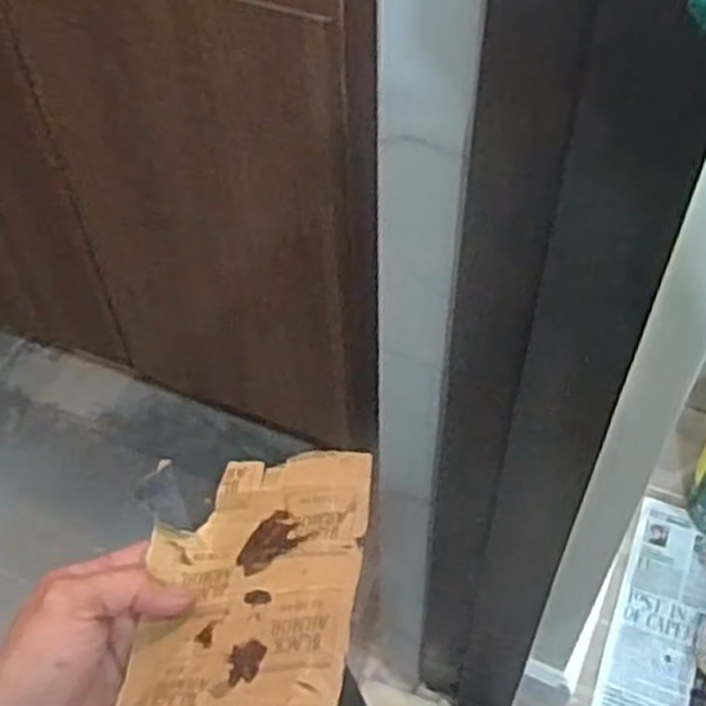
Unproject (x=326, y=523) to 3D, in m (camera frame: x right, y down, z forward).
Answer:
(-0.012, 0.082, 0.427)

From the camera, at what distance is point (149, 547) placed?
0.450 meters

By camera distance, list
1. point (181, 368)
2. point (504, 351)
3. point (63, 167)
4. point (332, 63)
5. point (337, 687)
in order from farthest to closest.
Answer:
point (181, 368) > point (63, 167) > point (332, 63) > point (504, 351) > point (337, 687)

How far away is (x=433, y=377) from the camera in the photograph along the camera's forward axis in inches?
23.59

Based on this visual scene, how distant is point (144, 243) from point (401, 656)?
53.9cm

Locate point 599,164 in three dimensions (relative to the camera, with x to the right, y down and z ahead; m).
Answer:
(0.108, -0.082, 0.394)

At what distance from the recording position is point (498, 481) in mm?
603

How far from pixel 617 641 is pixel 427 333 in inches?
24.28

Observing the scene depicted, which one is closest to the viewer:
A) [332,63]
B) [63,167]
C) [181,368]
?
[332,63]

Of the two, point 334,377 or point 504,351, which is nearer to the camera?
point 504,351

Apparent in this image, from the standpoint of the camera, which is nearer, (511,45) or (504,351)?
(511,45)

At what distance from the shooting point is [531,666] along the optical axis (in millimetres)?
907

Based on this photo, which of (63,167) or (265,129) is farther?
(63,167)

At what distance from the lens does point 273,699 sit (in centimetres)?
37.0

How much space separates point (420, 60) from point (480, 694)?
0.723 m

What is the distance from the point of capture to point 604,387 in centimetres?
49.9

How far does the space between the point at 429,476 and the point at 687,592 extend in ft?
1.715

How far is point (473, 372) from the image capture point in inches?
21.88

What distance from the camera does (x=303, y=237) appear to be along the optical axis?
0.734m

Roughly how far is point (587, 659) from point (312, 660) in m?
0.660

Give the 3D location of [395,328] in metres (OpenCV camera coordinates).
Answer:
(0.028, -0.016, 0.579)

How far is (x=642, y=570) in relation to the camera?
3.498ft

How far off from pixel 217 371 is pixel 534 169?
1.919ft
